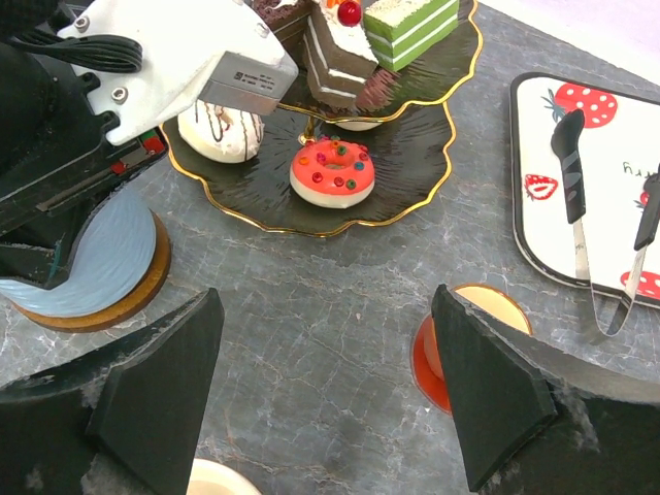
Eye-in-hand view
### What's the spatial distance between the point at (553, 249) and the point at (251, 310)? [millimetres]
252

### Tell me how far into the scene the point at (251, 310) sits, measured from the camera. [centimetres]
31.9

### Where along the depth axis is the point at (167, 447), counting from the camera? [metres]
0.101

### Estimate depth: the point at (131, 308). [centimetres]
29.9

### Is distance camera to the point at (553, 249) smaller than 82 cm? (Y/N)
Y

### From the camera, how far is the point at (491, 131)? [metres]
0.452

